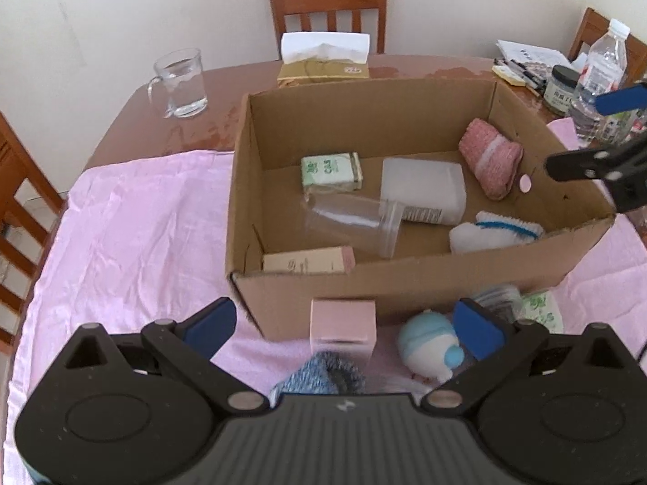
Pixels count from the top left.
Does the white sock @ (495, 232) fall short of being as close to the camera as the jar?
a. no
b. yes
a
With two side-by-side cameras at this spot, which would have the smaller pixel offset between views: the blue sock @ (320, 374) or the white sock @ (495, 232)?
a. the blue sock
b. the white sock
b
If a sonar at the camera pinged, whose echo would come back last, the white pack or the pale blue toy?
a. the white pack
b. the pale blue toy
a
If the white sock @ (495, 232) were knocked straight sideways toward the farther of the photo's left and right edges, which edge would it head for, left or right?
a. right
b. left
b
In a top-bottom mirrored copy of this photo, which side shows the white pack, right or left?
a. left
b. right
b
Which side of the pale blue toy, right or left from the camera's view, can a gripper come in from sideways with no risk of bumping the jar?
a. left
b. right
a
